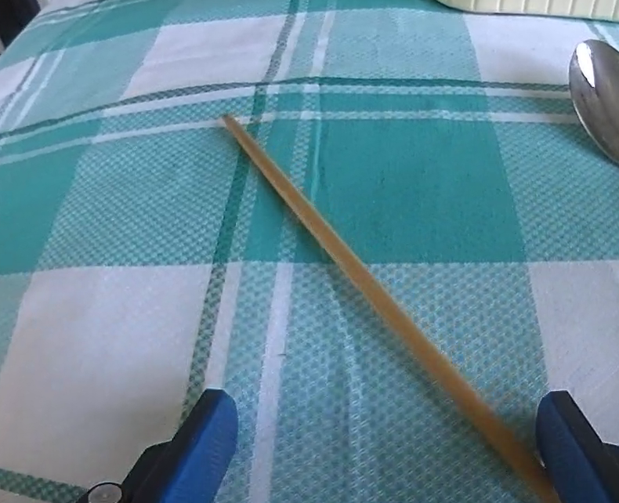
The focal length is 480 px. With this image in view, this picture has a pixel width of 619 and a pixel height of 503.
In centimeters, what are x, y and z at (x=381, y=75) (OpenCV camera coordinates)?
(3.0, -7.8, 20.2)

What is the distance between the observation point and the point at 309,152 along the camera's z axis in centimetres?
17.7

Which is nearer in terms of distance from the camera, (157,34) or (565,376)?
(565,376)

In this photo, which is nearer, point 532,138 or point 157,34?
point 532,138

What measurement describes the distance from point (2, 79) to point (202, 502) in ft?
1.05

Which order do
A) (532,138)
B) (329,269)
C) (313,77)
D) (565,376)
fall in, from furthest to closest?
1. (313,77)
2. (532,138)
3. (329,269)
4. (565,376)

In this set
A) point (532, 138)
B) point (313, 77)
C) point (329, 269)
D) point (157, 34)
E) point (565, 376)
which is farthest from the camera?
point (157, 34)

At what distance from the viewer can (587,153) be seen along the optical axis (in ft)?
0.53

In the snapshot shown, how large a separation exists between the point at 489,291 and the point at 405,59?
0.416ft

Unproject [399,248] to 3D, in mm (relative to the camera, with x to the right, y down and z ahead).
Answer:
(27, -1, 146)

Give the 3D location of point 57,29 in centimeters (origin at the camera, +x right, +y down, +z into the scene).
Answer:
(-20.1, -17.0, 31.1)

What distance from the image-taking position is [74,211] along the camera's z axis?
0.18m

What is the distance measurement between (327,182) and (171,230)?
0.187 ft

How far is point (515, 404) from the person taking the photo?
111 mm

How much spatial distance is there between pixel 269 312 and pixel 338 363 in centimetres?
2.6

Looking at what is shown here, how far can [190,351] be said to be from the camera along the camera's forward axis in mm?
135

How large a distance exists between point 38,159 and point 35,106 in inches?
2.29

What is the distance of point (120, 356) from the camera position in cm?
13.7

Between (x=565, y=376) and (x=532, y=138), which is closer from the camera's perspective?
(x=565, y=376)

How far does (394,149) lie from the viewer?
17.3cm

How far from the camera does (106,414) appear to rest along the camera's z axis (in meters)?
0.13

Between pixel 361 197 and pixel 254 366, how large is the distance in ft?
0.22

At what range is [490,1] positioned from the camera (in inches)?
8.86
